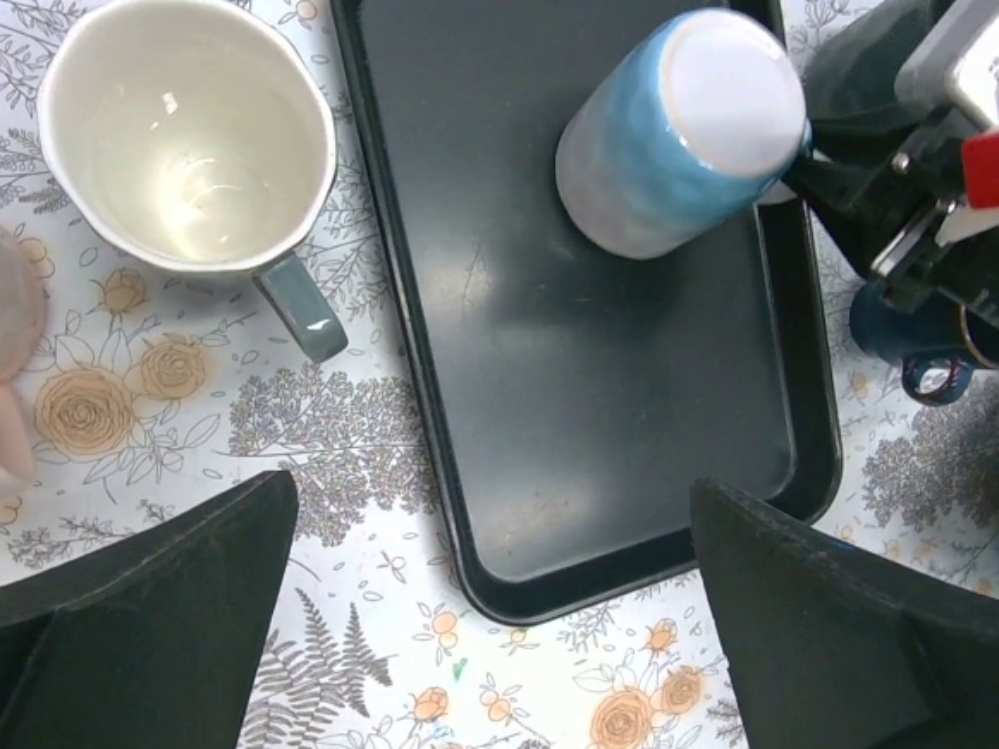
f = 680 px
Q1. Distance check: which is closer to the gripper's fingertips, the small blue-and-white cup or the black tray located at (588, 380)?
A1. the small blue-and-white cup

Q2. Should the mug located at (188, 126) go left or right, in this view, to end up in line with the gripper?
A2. right

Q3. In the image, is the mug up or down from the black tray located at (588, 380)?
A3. up

